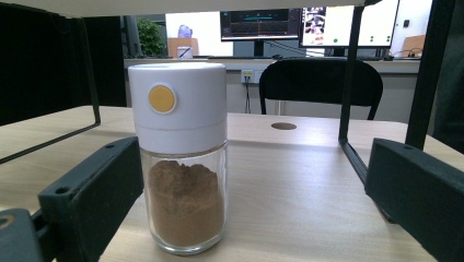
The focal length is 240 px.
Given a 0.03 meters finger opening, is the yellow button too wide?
No
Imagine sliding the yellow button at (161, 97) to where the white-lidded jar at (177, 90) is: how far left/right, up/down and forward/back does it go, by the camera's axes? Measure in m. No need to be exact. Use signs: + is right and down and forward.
0.01, 0.00, 0.00
